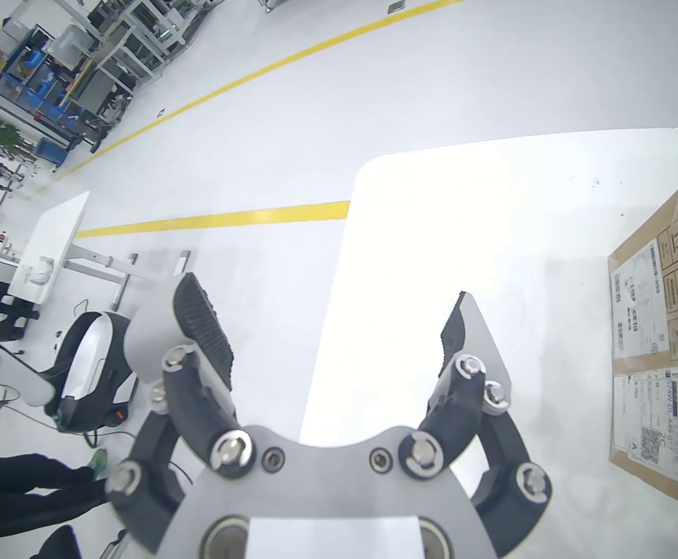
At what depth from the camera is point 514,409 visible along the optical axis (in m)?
0.288

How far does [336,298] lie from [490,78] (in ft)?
4.591

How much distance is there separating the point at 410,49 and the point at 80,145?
5.442 meters

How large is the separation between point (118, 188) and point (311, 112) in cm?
237.6

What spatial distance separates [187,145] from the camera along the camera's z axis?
2173mm

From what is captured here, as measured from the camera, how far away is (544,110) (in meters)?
0.961

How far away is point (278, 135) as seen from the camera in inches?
65.01

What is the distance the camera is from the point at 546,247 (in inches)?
12.75

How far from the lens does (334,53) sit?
5.471 ft

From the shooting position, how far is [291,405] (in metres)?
1.067

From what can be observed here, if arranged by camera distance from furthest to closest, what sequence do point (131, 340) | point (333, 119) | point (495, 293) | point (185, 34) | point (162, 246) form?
point (185, 34) > point (162, 246) > point (333, 119) > point (495, 293) > point (131, 340)

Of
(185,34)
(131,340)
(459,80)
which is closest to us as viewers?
(131,340)

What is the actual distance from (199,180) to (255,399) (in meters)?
1.661

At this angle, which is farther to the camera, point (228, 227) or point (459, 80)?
point (228, 227)

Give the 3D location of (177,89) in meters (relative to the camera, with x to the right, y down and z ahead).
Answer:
(-1.745, -2.193, 2.725)

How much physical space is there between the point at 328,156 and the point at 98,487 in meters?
2.231

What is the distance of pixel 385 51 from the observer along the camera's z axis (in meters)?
1.462

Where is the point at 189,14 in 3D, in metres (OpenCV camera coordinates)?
(-1.852, -3.525, 3.001)

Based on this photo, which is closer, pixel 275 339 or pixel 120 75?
pixel 275 339

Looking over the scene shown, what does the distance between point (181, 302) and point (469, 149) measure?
48.9 cm

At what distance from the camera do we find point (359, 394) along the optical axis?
37.2cm

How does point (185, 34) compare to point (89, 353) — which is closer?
point (89, 353)

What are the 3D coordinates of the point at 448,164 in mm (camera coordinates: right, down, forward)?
(200, -200, 423)
